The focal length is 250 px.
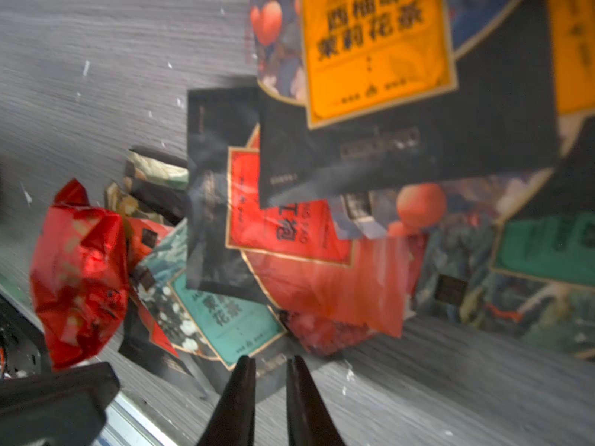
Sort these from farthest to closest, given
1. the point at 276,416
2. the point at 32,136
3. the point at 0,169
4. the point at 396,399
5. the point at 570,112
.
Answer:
the point at 0,169 > the point at 32,136 > the point at 276,416 > the point at 396,399 > the point at 570,112

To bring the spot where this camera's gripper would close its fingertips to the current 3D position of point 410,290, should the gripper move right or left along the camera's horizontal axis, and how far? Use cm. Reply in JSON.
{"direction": "right", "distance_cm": 4.4}

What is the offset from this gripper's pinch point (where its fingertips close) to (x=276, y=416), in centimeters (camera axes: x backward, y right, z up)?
(-3.9, -0.5, -4.6)

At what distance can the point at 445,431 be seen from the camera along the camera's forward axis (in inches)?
4.00

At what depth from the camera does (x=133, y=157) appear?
0.131 m

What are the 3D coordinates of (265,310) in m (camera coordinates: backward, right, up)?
(-0.107, -0.014, -0.035)

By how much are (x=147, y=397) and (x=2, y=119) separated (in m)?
0.242

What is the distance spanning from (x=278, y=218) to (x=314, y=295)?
0.029 m

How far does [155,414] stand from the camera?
17.8 centimetres

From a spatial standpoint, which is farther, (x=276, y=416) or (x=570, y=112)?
(x=276, y=416)

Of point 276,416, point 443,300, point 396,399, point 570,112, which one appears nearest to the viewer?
point 570,112

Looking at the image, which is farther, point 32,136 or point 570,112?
point 32,136

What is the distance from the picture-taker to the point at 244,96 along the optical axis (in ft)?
0.292

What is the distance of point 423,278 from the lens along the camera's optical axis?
85 mm

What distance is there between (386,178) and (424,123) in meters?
0.015

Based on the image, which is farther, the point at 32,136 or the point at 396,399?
the point at 32,136

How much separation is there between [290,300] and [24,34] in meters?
0.244

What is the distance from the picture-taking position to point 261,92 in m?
0.083

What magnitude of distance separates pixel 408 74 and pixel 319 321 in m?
0.080

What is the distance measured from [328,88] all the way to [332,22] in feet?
0.054

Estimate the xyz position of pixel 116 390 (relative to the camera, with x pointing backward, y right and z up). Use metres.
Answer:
(-0.111, -0.085, -0.074)

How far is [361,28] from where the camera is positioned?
0.068m

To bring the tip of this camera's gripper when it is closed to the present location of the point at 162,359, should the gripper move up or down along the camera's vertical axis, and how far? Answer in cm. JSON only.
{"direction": "down", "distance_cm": 2.0}

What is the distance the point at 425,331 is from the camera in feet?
0.321

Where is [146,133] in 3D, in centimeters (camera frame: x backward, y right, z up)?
(-13.2, -8.4, 4.6)

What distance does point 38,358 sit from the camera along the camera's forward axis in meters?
0.220

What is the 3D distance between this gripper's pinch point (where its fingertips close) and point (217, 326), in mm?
36
